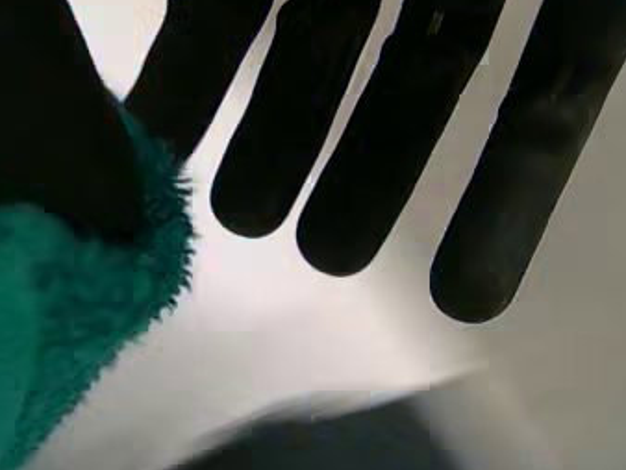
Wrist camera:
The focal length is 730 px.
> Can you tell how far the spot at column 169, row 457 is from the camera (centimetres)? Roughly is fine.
25 centimetres
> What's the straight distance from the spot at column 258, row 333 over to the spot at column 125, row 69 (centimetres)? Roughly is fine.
16 centimetres
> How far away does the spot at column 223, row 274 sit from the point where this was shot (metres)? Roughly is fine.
0.33 metres
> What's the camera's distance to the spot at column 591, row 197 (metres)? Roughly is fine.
0.59 metres
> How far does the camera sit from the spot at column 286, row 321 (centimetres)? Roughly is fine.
35 centimetres
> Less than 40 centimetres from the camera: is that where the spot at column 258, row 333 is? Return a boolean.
True
